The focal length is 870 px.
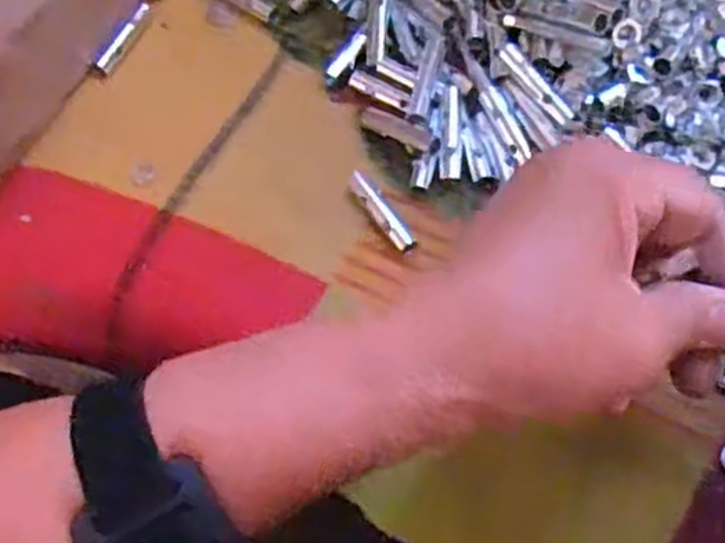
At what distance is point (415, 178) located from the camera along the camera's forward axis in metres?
0.39

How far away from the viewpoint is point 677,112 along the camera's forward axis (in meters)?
0.37

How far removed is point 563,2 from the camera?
0.39 meters

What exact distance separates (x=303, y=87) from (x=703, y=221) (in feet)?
0.75

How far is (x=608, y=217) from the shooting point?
0.24 m

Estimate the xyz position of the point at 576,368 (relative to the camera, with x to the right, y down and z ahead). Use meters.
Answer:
(0.058, 0.026, 0.232)

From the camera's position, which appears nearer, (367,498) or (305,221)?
(367,498)

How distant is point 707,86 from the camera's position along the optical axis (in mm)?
371

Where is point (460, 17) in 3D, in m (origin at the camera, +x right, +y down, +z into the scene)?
(0.048, -0.125, 0.425)

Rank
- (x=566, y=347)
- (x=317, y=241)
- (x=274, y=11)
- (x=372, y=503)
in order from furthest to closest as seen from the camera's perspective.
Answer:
(x=274, y=11) → (x=317, y=241) → (x=372, y=503) → (x=566, y=347)

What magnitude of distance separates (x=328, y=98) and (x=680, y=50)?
16.3 centimetres

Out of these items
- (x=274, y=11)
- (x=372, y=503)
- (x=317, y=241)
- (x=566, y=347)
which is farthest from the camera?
(x=274, y=11)

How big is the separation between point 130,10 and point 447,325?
294mm

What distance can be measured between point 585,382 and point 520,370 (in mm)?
18

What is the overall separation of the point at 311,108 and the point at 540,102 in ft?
0.36

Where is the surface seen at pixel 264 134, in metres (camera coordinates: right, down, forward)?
(-0.046, -0.065, 0.417)

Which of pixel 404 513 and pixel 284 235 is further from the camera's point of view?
pixel 284 235

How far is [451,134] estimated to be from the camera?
394 mm

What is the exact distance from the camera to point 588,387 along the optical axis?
232 millimetres

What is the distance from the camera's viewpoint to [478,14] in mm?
413

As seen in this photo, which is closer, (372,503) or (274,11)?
(372,503)

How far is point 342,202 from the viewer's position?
39.5 cm

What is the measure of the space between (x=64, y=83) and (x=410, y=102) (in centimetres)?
16.5
